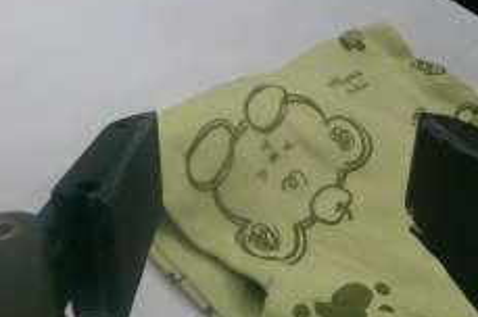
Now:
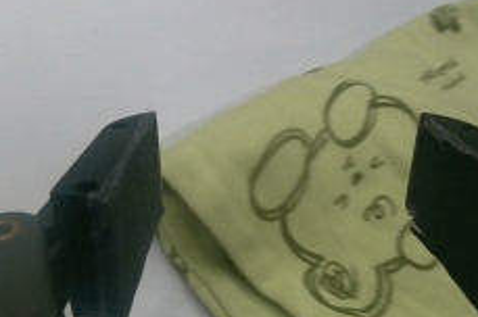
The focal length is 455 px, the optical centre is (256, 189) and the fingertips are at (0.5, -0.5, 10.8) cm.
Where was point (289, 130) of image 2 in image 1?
[216, 120]
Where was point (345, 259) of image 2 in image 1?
[268, 221]
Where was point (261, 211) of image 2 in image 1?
[197, 184]
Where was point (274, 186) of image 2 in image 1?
[206, 164]
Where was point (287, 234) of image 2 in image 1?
[219, 202]
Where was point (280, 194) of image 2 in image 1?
[211, 170]
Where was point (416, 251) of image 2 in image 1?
[325, 211]
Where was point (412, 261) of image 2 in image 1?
[321, 219]
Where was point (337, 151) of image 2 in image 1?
[255, 136]
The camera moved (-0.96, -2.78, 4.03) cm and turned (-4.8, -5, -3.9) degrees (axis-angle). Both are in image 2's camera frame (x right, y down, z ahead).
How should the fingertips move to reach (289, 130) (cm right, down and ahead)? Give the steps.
Match in image 1: (216, 120)
Lens distortion: small
Without the rotation = (216, 120) rotated by (4.8, 5, 3.9) degrees = (262, 79)
Parallax in y = 79 - 130 = -51 px
Pixels from centre = 79 - 189 = -110 px
Depth = (focal length * move down - pixels from centre * move ahead) / parallax = (455 * (-2.78) - (-110) * 4.03) / (-51) = (-1264.9 - (-443.3)) / (-51) = -821.6 / (-51) = 16.1 cm
Right of the camera = (x - centre x) * depth / focal length = (289 - 256) * 16.1 / 455 = 1.2 cm
Down from the camera = (y - centre y) * depth / focal length = (130 - 189) * 16.1 / 455 = -2.1 cm
Offset = (right, down, depth) - fingertips = (1.2, -2.1, 16.1) - (0.5, -0.5, 10.8) = (0.7, -1.6, 5.3) cm
Between the fingers? no
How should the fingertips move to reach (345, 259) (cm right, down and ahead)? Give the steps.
Match in image 1: (268, 221)
Lens distortion: small
Without the rotation = (268, 221) rotated by (4.8, 5, 3.9) degrees = (307, 185)
Parallax in y = 185 - 259 = -74 px
Pixels from centre = 185 - 189 = -4 px
Depth = (focal length * move down - pixels from centre * move ahead) / parallax = (455 * (-2.78) - (-4) * 4.03) / (-74) = (-1264.9 - (-16.12)) / (-74) = -1248.78 / (-74) = 16.9 cm
Right of the camera = (x - centre x) * depth / focal length = (345 - 256) * 16.9 / 455 = 3.3 cm
Down from the camera = (y - centre y) * depth / focal length = (259 - 189) * 16.9 / 455 = 2.6 cm
Offset = (right, down, depth) - fingertips = (3.3, 2.6, 16.9) - (0.5, -0.5, 10.8) = (2.8, 3.1, 6.1) cm
Between the fingers? no
